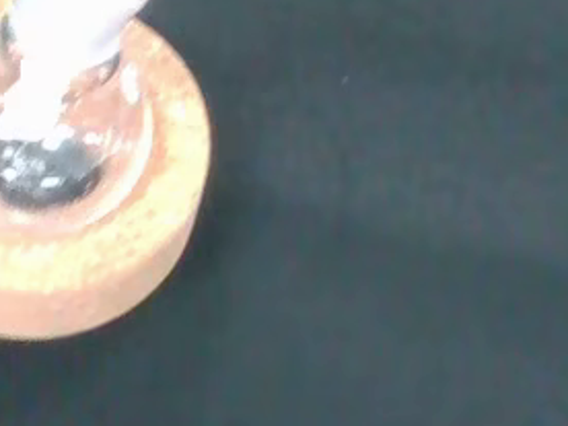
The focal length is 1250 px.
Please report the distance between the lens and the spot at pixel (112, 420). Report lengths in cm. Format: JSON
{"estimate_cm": 30.1}
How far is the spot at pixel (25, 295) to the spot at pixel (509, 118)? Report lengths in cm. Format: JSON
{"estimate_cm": 14.8}
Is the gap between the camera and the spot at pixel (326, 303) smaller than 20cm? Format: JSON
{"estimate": false}
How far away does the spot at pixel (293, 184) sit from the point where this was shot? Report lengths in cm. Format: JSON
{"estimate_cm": 33.5}
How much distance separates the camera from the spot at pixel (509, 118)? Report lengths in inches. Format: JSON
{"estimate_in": 14.0}
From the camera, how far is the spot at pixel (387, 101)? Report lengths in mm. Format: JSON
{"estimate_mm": 351}
